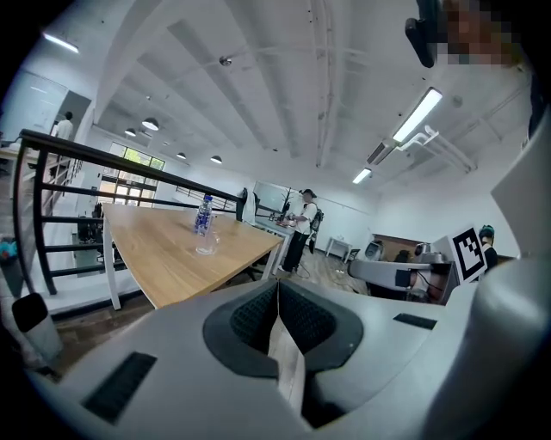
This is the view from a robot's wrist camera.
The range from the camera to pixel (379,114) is 72 in.
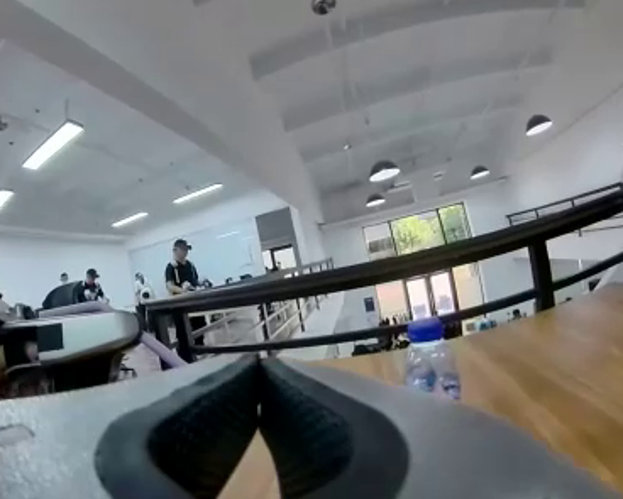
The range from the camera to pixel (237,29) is 91 in.
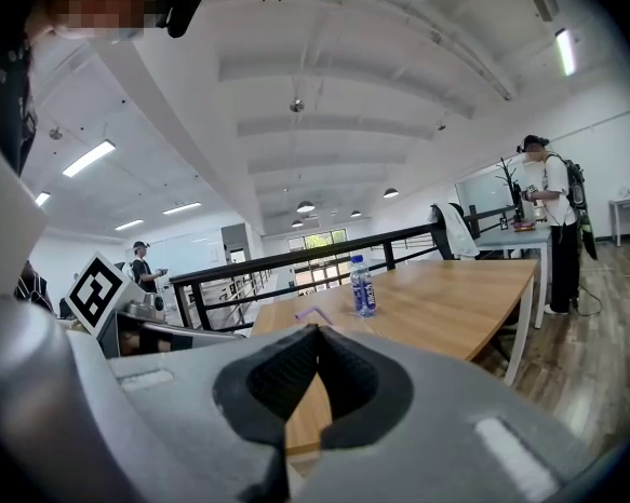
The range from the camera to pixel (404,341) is 13 in.
